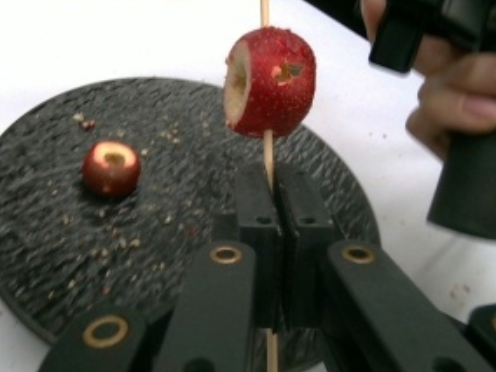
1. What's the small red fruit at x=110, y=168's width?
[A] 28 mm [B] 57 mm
A
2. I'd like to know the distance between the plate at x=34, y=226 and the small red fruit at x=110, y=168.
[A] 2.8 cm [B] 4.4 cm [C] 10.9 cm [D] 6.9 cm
B
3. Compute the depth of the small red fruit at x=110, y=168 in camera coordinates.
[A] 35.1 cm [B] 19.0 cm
B
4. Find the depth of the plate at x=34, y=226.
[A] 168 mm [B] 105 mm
A
